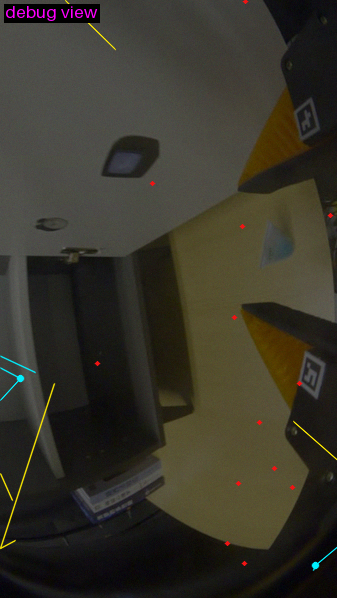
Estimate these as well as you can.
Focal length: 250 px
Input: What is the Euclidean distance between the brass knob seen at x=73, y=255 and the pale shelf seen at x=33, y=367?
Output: About 16.9 cm.
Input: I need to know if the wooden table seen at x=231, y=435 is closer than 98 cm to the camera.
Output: Yep.
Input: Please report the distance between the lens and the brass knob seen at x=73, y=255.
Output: About 32.4 cm.
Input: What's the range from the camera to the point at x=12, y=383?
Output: About 44.4 cm.
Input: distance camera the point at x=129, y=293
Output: About 44.4 cm.
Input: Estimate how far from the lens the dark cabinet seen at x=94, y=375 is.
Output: About 57.6 cm.
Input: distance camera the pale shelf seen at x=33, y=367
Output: About 26.7 cm.
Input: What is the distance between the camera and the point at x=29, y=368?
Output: About 26.4 cm.
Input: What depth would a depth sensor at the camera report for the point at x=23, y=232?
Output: About 21.2 cm.
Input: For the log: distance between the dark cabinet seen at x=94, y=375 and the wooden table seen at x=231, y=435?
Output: About 38.3 cm.
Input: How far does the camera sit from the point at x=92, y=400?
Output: About 59.8 cm.
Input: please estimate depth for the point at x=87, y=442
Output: About 39.6 cm.
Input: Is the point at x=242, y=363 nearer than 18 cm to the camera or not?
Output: Nope.
